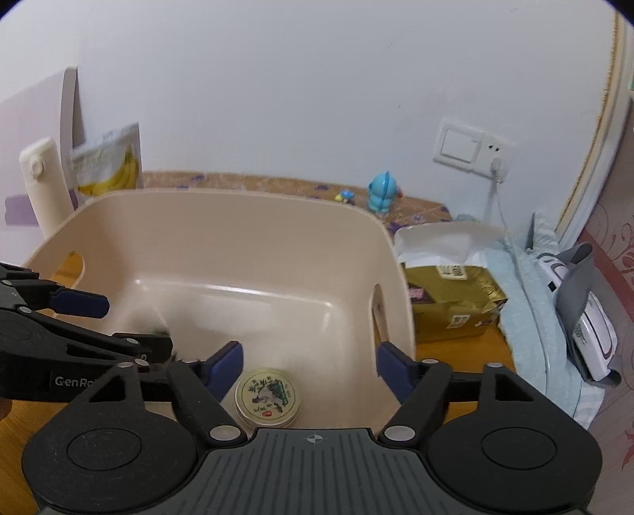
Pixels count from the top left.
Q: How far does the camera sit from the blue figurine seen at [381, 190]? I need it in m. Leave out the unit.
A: 0.469
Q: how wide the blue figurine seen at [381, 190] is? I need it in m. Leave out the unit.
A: 0.051
